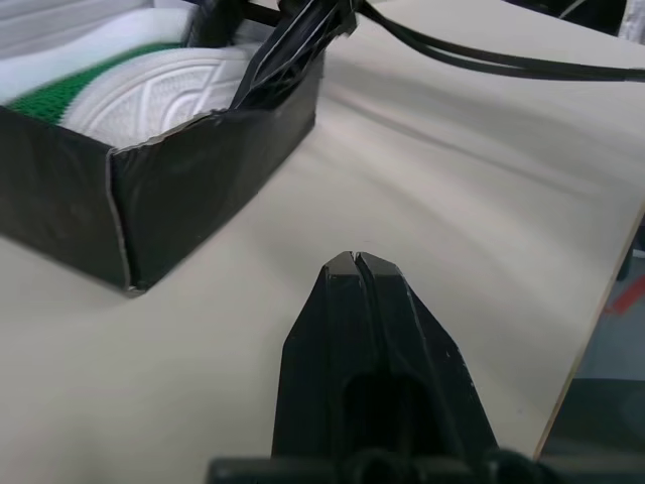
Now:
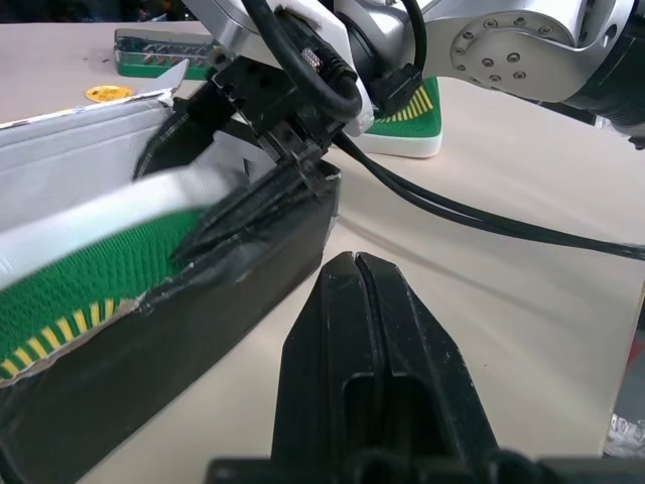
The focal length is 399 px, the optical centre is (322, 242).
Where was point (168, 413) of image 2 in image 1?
[194, 276]
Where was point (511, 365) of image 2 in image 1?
[522, 241]
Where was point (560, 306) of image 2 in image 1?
[573, 193]
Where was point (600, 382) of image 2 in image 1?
[609, 255]
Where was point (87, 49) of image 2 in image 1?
out of view
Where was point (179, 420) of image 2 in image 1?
[205, 281]
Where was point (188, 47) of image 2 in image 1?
out of view
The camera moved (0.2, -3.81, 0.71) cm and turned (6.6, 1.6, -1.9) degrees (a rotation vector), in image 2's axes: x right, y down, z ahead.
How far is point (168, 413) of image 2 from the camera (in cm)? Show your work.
Match in image 1: (194, 276)
Lens distortion: small
Corrected for the turn = (194, 276) rotated by (-6.6, -1.6, 1.9) degrees = (178, 319)
Disparity in y = 319 − 413 = -94 px
Pixels from centre = 319 − 242 = 77 px
Depth = (focal length × move down − pixels from centre × move ahead) ÷ disparity = (399 × (-3.81) − 77 × 0.71) ÷ (-94) = (-1520.19 − 54.67) ÷ (-94) = -1574.86 ÷ (-94) = 16.8 cm
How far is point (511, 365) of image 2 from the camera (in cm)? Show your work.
Match in image 1: (522, 241)
Lens distortion: small
Corrected for the turn = (522, 241) rotated by (-6.6, -1.6, 1.9) degrees = (509, 293)
Disparity in y = 293 − 365 = -72 px
Pixels from centre = 293 − 242 = 51 px
Depth = (focal length × move down − pixels from centre × move ahead) ÷ disparity = (399 × (-3.81) − 51 × 0.71) ÷ (-72) = (-1520.19 − 36.21) ÷ (-72) = -1556.4 ÷ (-72) = 21.6 cm
